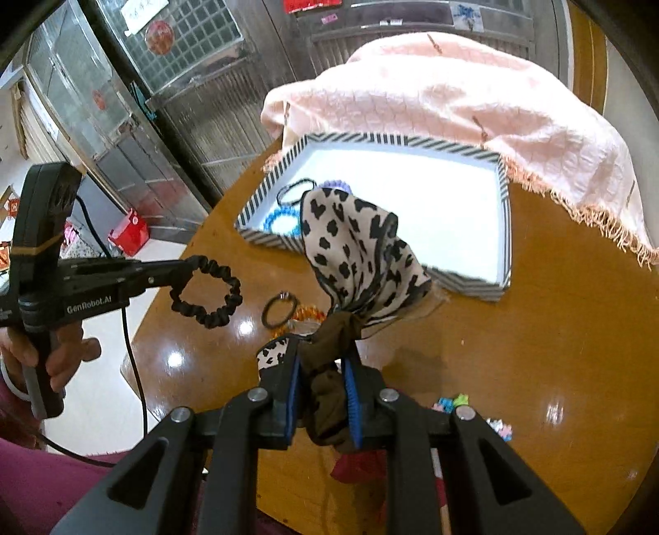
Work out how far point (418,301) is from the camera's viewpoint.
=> 11.2cm.
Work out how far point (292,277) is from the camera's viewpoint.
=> 29.6cm.
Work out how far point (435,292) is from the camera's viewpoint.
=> 11.4cm.
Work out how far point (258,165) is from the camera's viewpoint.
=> 47.5cm.
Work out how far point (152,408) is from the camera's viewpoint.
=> 25.3cm.
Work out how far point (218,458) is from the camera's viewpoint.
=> 4.7cm.
